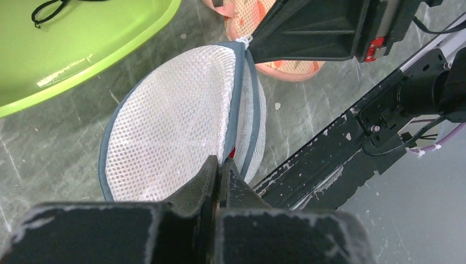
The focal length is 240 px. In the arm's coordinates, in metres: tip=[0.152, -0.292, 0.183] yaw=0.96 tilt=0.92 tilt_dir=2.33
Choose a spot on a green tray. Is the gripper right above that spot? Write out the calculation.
Green tray: at (52, 56)
Where the gripper would land: (195, 146)
Gap right in the picture ≈ -0.167 m
Gap up in the picture ≈ 0.105 m
Picture right, in the arm's axes = (cos(yaw), sin(yaw)) = (cos(0.96), sin(0.96)) = (0.574, 0.819)
Picture up, in the arm's axes = (-sin(yaw), cos(yaw)) = (-0.819, 0.574)
Move = gap right × picture right + gap up × picture up = -0.167 × (0.574, 0.819) + 0.105 × (-0.819, 0.574) = (-0.182, -0.077) m
New position = tip + move = (0.152, -0.292) + (-0.182, -0.077) = (-0.030, -0.369) m
Length of the move = √((-0.182)² + (-0.077)²) = 0.198 m
Lined up (within 0.02 m)? 0.198 ≥ 0.02, so no
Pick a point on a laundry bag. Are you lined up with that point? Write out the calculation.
Laundry bag: at (188, 116)
Where the gripper would land: (195, 146)
Gap right in the picture ≈ -0.018 m
Gap up in the picture ≈ 0.030 m
Picture right, in the arm's axes = (cos(yaw), sin(yaw)) = (cos(0.96), sin(0.96)) = (0.574, 0.819)
Picture up, in the arm's axes = (-sin(yaw), cos(yaw)) = (-0.819, 0.574)
Move = gap right × picture right + gap up × picture up = -0.018 × (0.574, 0.819) + 0.030 × (-0.819, 0.574) = (-0.035, 0.002) m
New position = tip + move = (0.152, -0.292) + (-0.035, 0.002) = (0.117, -0.290) m
Length of the move = √((-0.035)² + 0.002²) = 0.035 m
Lined up (within 0.02 m)? 0.035 ≥ 0.02, so no
